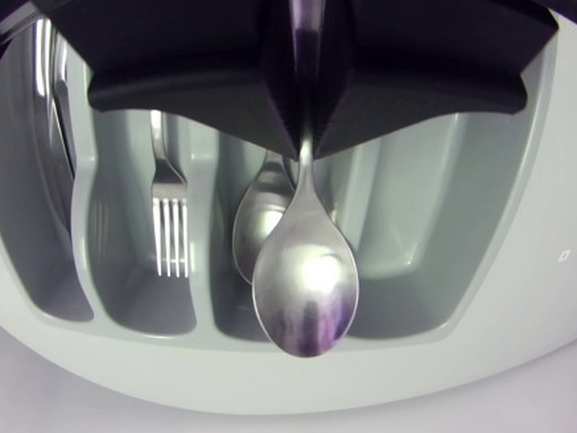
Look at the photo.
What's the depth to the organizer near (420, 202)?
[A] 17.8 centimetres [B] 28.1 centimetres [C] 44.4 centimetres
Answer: A
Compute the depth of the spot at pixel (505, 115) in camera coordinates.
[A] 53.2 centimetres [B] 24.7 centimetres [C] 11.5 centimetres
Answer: C
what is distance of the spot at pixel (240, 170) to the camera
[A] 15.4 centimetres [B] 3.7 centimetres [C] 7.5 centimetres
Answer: A
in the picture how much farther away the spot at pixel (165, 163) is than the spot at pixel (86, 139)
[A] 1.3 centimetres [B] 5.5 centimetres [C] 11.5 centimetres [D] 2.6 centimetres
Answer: D
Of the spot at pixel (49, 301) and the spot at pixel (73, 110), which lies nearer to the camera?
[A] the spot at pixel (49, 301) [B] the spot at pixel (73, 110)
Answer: B
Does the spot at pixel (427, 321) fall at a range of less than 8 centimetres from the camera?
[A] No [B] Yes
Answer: A
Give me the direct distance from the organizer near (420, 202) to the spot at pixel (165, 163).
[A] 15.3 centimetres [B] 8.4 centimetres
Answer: A
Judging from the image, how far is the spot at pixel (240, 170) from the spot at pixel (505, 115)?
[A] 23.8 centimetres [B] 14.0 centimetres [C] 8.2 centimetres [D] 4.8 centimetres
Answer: B
